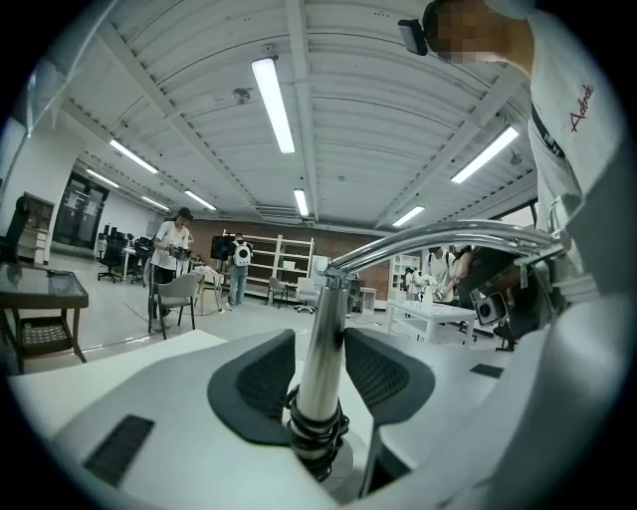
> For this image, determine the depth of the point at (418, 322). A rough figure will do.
Close to 52in.
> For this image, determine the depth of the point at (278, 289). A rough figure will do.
Close to 145in.
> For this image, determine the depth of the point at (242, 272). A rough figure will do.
Close to 118in.
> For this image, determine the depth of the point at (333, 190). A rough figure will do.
Close to 130in.
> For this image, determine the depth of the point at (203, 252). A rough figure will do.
Close to 183in.
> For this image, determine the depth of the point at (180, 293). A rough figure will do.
Close to 50in.
